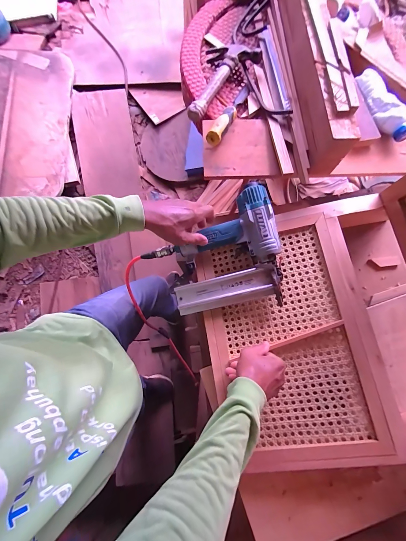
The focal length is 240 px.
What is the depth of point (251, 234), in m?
0.470
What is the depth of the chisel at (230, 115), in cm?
53.3
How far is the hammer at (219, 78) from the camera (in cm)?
56.8
